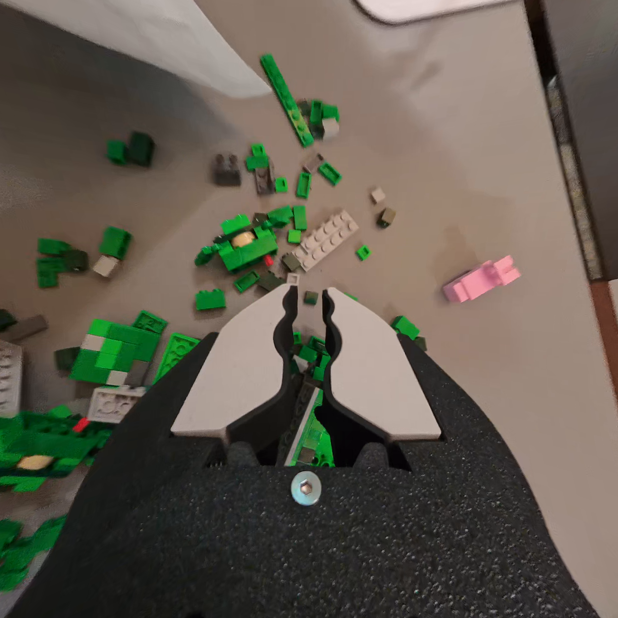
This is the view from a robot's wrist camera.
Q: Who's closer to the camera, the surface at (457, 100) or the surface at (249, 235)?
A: The surface at (249, 235).
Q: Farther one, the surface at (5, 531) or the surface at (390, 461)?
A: The surface at (5, 531).
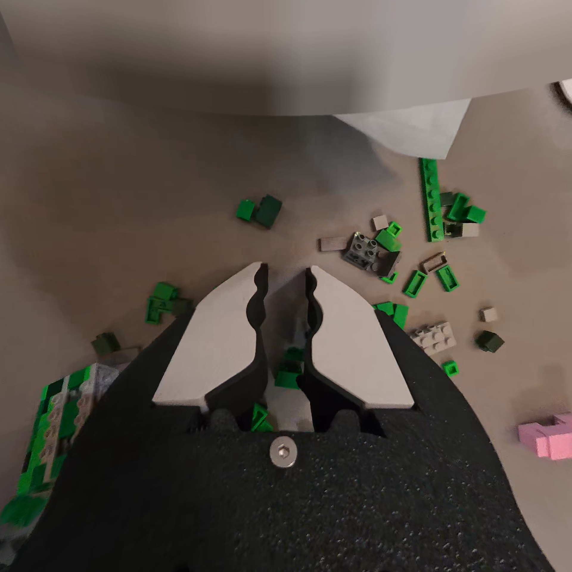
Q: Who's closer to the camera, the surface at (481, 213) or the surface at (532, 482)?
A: The surface at (481, 213).
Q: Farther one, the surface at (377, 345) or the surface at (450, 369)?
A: The surface at (450, 369).
